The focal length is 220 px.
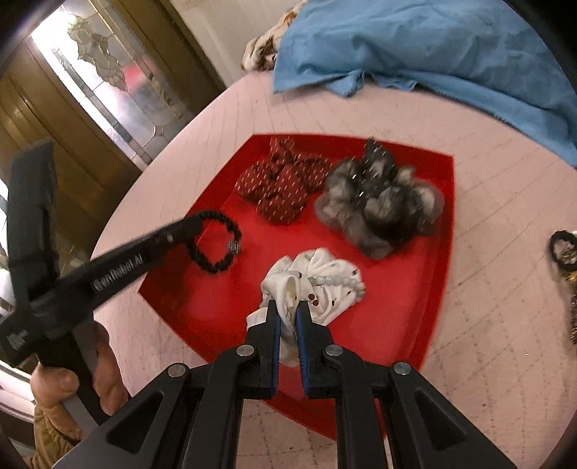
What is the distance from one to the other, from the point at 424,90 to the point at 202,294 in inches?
19.03

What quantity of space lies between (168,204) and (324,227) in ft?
0.86

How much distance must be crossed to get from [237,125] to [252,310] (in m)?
0.36

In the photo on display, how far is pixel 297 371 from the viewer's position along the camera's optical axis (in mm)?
140

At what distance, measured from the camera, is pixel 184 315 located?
7.64 inches

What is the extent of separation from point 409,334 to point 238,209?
0.20 m

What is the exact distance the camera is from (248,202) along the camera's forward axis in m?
0.24

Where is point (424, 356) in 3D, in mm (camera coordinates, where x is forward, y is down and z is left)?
(91, 57, -75)

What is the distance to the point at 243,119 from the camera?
38.4 cm

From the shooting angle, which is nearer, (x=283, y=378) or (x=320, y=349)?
(x=320, y=349)

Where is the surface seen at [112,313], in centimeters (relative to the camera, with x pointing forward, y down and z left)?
(24.5, 9.5, 25.5)

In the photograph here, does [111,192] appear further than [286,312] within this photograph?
Yes

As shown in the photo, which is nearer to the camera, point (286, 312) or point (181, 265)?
point (286, 312)

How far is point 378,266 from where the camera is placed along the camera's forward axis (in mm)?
159

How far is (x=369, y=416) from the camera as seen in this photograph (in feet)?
0.14

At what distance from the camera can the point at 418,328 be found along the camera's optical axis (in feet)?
0.41

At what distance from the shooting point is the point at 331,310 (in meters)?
0.14

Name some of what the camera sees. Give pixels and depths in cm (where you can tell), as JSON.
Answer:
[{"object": "black hair tie", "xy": [216, 242]}, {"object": "pale bead bracelet", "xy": [339, 281]}, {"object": "dark red dotted scrunchie", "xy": [285, 184], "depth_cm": 19.2}, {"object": "white dotted scrunchie", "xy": [314, 285], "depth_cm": 13.0}, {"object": "red tray", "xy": [415, 299], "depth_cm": 13.7}, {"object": "grey fuzzy scrunchie", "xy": [382, 206], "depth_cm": 13.3}]
